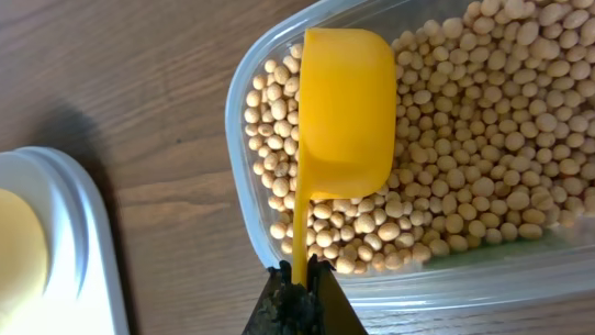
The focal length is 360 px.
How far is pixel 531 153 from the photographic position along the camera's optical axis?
13.9cm

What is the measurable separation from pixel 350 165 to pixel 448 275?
5.3 centimetres

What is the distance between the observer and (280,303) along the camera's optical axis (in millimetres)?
79

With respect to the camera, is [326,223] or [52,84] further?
[52,84]

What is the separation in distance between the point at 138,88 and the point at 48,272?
143 millimetres

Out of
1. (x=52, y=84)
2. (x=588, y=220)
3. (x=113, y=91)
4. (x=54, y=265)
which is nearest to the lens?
(x=588, y=220)

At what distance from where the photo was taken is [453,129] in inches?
5.87

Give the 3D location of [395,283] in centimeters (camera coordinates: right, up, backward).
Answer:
(3.5, -4.2, -12.7)

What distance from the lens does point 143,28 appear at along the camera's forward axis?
0.862ft

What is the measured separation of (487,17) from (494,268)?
95 mm

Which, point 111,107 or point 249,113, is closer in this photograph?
point 249,113

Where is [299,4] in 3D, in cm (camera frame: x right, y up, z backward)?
(0.1, 10.0, -21.8)

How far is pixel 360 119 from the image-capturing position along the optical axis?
11.1cm

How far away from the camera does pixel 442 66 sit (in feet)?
0.485

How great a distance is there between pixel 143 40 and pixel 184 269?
17.1 centimetres

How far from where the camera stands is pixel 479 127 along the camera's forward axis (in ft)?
0.477

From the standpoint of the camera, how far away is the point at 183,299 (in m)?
0.245

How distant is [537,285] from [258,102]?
0.118 metres

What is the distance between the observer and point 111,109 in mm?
272

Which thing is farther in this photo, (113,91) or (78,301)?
(113,91)

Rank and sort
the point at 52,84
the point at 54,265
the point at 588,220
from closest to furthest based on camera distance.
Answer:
the point at 588,220
the point at 54,265
the point at 52,84

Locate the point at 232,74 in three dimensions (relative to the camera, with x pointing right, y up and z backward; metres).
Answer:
(-0.043, 0.062, -0.235)

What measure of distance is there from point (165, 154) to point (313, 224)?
149mm
